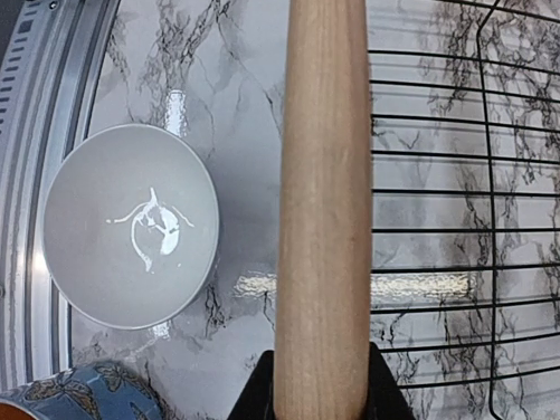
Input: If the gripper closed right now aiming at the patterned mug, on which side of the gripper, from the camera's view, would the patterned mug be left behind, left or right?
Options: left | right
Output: left
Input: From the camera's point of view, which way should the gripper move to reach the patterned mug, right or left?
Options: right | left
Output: left
